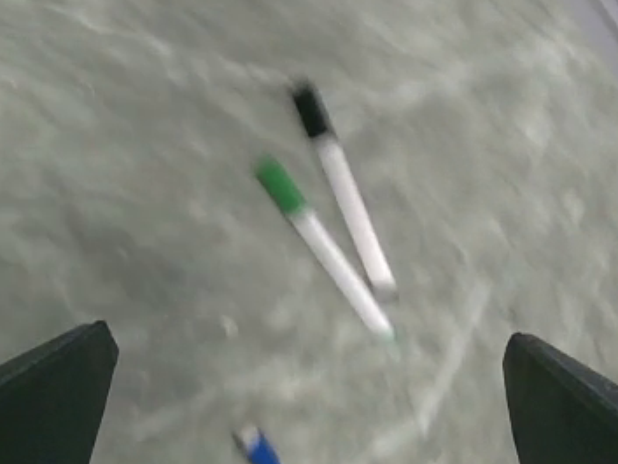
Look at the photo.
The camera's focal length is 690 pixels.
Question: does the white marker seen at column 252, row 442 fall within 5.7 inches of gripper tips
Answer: No.

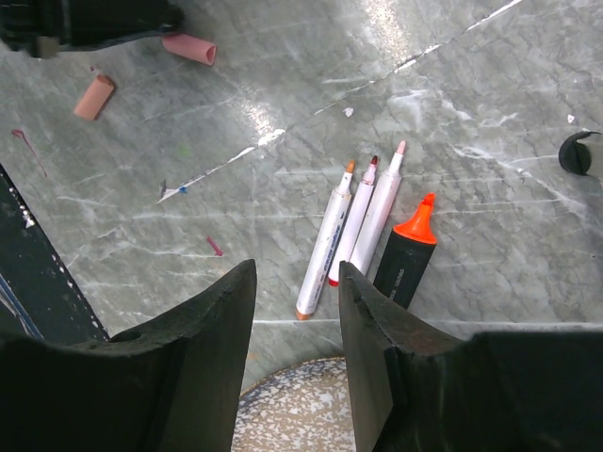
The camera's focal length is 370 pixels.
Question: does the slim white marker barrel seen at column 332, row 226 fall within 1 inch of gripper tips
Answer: No.

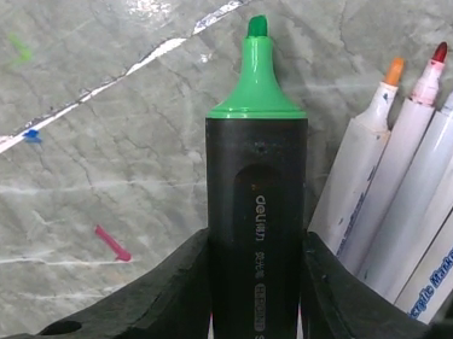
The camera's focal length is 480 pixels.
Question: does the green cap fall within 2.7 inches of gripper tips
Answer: Yes.

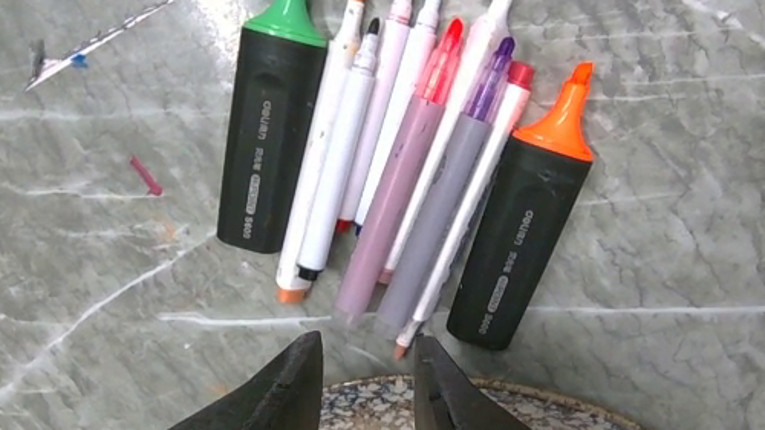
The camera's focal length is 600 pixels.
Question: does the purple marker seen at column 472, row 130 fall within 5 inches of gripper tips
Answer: Yes.

